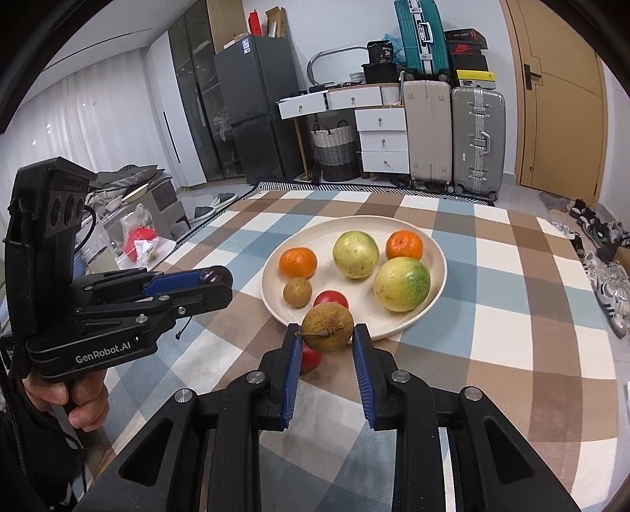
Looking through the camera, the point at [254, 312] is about 28 centimetres away.
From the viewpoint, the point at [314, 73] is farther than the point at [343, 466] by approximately 164 centimetres.
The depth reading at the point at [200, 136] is 247 centimetres.
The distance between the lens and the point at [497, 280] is 25 centimetres.
